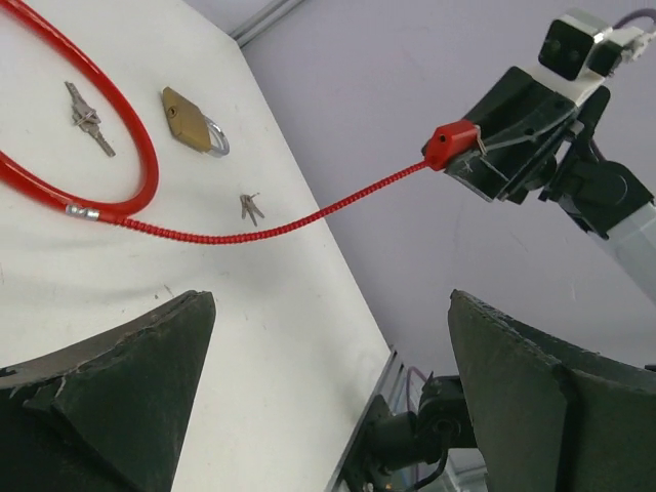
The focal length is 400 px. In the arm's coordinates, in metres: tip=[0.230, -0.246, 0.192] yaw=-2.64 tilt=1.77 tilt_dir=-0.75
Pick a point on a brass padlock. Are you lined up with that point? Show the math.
Brass padlock: pixel (190, 125)
Where the gripper would land if it went straight down: (35, 451)
Gap right in the picture ~ -0.082 m, ignoring height (the point only appears right of the landing spot because of the viewpoint)
Gap up in the picture ~ 0.341 m
Picture right, in the arm's axes = (cos(yaw), sin(yaw)) = (cos(-2.64), sin(-2.64)) = (-0.877, -0.481)
Picture up, in the arm's axes = (-sin(yaw), cos(yaw)) = (0.481, -0.877)
Move = gap right * picture right + gap up * picture up = -0.082 * (-0.877, -0.481) + 0.341 * (0.481, -0.877) = (0.236, -0.260) m
New position = tip + move = (0.230, -0.246) + (0.236, -0.260) = (0.466, -0.506) m
Distance to move = sqrt(0.236**2 + (-0.260)**2) = 0.351 m
Lined up (within 0.02 m)? 0.351 >= 0.02, so no
